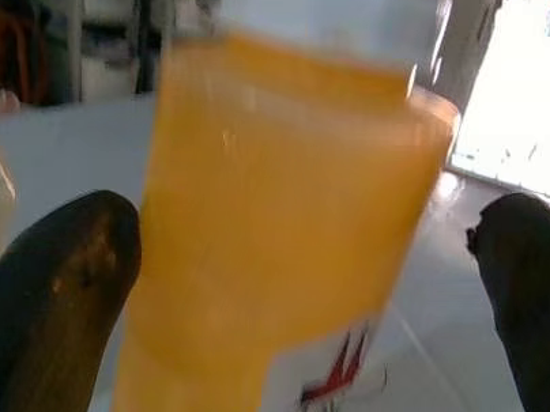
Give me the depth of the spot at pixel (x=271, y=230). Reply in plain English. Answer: It's 4 in away.
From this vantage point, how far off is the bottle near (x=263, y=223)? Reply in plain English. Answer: Looks like 3 in.
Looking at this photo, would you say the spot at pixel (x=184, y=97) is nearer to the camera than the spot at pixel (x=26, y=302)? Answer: no
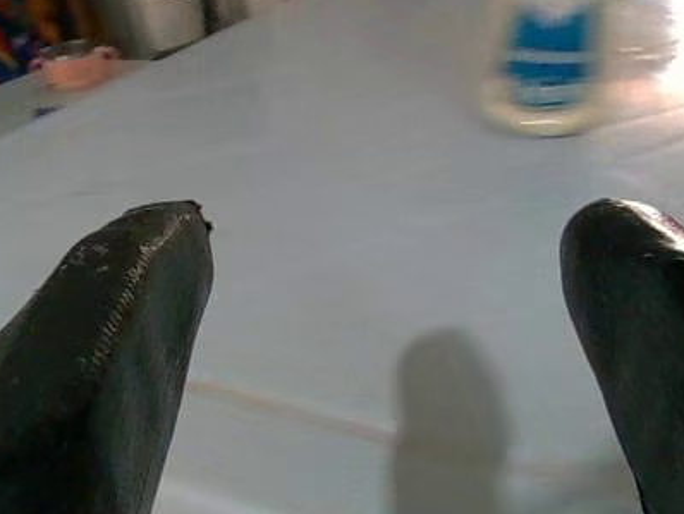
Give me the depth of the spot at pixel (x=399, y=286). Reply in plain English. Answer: It's 9 in away.
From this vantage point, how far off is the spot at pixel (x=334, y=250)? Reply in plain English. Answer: Looks like 10 in.
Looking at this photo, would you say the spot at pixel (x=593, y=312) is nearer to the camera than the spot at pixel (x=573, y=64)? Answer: yes
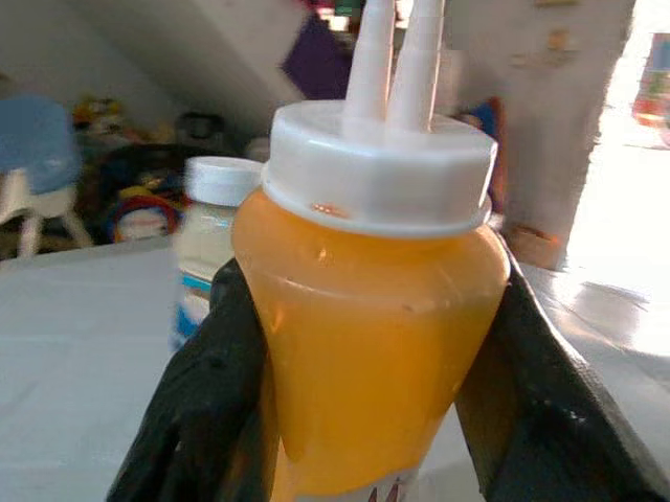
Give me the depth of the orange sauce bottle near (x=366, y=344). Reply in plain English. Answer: It's 2 in away.
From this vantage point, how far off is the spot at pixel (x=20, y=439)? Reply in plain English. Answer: Looks like 8 in.
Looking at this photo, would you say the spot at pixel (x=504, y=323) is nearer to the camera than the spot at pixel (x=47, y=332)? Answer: yes
